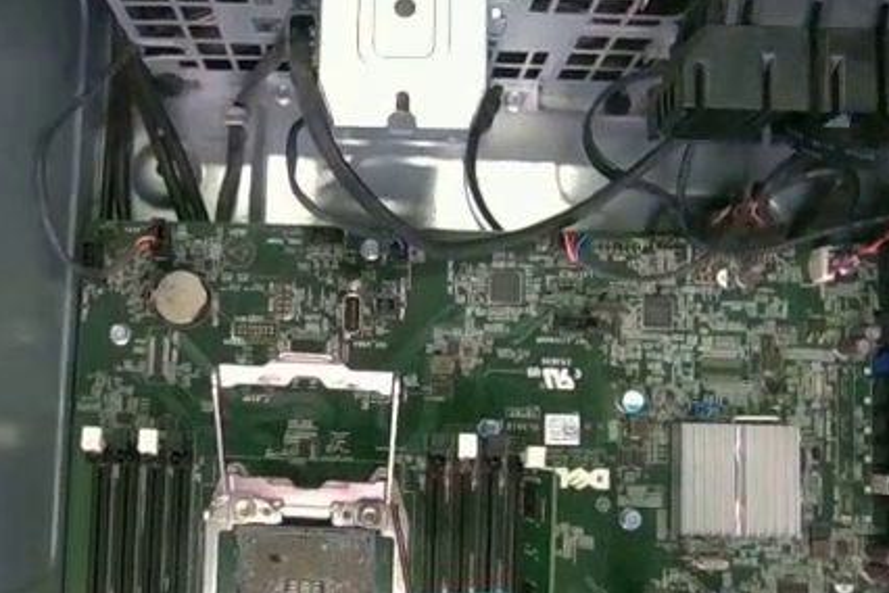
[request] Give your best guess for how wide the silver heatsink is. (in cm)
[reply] 4.4 centimeters.
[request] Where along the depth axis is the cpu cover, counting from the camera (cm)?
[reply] 31.3 centimeters.
